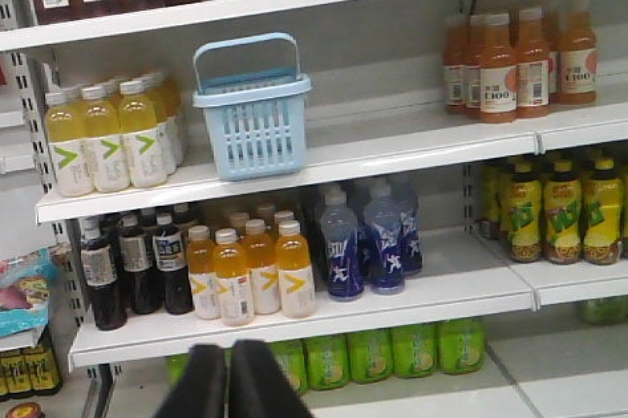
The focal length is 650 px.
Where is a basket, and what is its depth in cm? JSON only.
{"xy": [252, 110], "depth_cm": 107.1}
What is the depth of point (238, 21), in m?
1.400
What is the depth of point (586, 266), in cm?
127.9
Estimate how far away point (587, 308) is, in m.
1.545
